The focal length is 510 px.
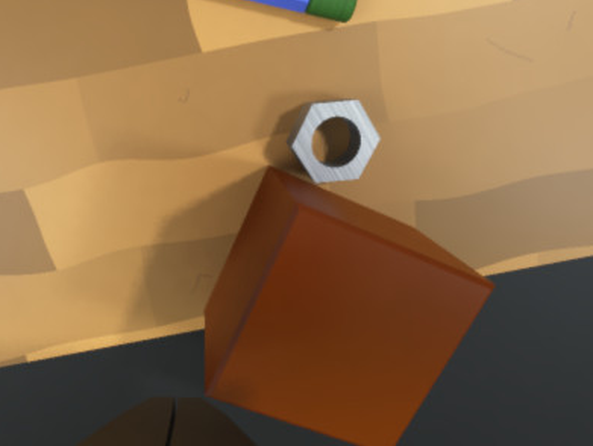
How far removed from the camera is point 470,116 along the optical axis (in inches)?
7.66

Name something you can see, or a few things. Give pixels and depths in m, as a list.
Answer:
- nut (355, 146): 0.181 m
- cube (334, 314): 0.138 m

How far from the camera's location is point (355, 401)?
0.147 m

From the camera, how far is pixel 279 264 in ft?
0.433

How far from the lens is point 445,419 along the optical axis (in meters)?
0.230

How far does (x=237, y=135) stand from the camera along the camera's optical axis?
0.182 m

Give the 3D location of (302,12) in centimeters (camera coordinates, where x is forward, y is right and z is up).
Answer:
(17.0, 0.1, 6.6)

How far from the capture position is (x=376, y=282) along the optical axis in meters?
0.138

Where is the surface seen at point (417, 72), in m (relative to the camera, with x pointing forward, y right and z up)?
(0.187, 0.041, 0.051)

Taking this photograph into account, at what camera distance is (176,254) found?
189 mm

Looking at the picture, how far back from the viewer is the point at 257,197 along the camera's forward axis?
0.181 m
